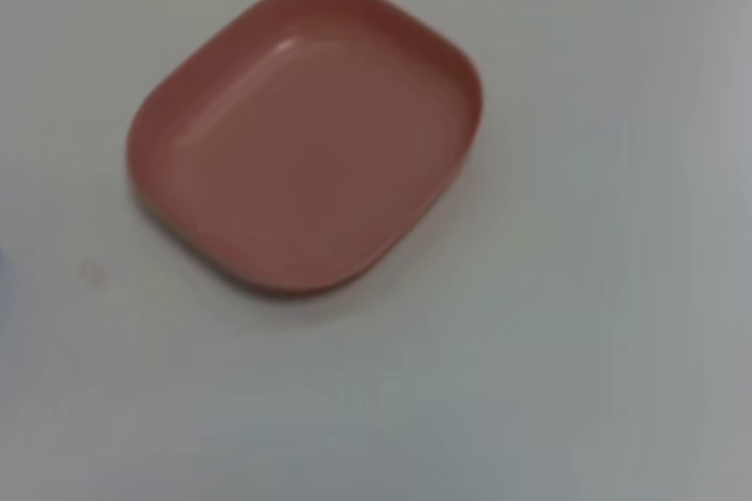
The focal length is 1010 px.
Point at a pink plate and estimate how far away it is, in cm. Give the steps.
Pixel: (304, 135)
Endpoints: (192, 250), (420, 22)
Size in the image = sqrt((420 - 192)**2 + (250 - 22)**2) = 322 px
True size ~ 14.7 cm
Depth = focal length * true size / size in the image = 1010 * 14.7 / 322 = 46.1 cm
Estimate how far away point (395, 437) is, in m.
0.370
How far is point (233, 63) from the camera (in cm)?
46.7
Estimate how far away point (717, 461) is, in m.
0.356
